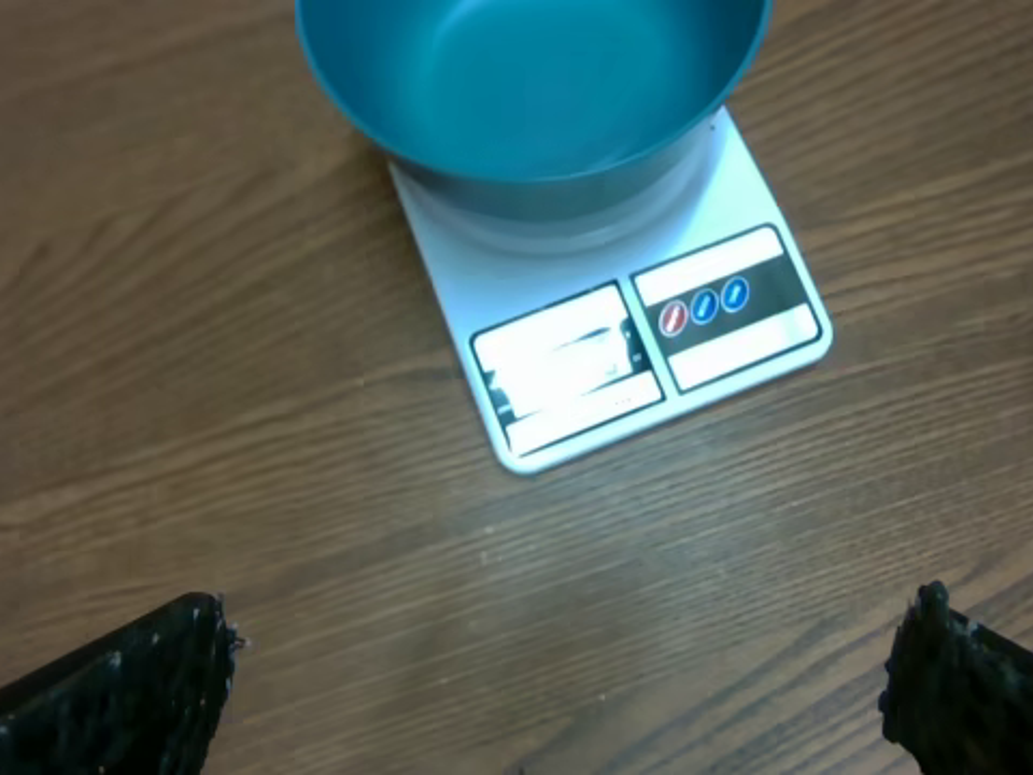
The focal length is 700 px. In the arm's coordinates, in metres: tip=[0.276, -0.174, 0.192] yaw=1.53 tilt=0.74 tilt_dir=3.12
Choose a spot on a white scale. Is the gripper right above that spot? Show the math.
White scale: pixel (629, 311)
Spot straight below the gripper: (576, 610)
Gap right in the image ≈ 0.022 m
Gap up in the image ≈ 0.122 m
Image right, in the arm's axes = (cos(yaw), sin(yaw)) = (cos(1.53), sin(1.53)) = (0.041, 0.999)
Image up, in the arm's axes = (-sin(yaw), cos(yaw)) = (-0.999, 0.041)
Move = gap right * image right + gap up * image up = 0.022 * (0.041, 0.999) + 0.122 * (-0.999, 0.041) = (-0.121, 0.027) m
New position = tip + move = (0.276, -0.174) + (-0.121, 0.027) = (0.155, -0.147) m
Distance to move = sqrt((-0.121)^2 + 0.027^2) = 0.124 m
Lined up (within 0.02 m)? 0.124 >= 0.02, so no
